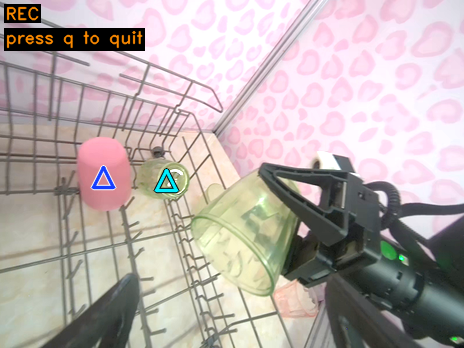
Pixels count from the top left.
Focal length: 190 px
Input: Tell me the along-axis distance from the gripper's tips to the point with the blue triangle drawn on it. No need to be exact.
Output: 20 cm
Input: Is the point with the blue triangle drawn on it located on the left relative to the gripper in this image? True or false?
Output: True
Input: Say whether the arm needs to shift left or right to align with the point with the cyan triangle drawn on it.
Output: Left
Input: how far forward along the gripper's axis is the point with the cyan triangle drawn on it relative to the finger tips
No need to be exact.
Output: 26 cm
